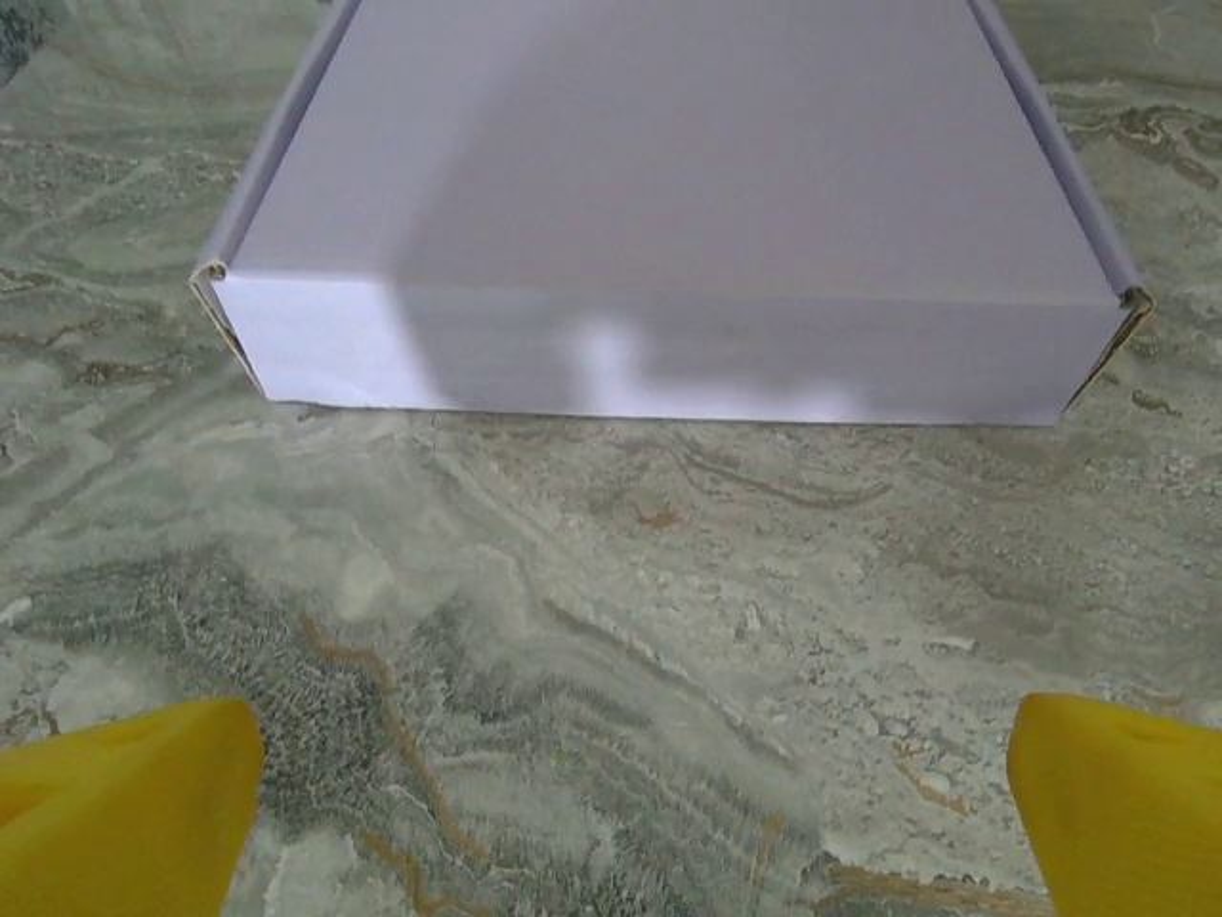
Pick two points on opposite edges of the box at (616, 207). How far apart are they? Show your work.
Physical size ≈ 19.9 cm
Endpoints: (230, 203), (1107, 214)
Apparent size = sqrt((1107 - 230)^2 + (214 - 203)^2) = 877 px
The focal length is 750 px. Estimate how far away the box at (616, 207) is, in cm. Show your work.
Distance = focal length * physical size / apparent size = 750 * 19.9 / 877 = 17.0 cm
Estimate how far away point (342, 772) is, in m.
0.139
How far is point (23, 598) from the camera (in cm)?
15.8
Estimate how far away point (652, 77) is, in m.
0.201
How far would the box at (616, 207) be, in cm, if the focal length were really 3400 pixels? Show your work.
Distance = focal length * physical size / apparent size = 3400 * 19.9 / 877 = 77.1 cm
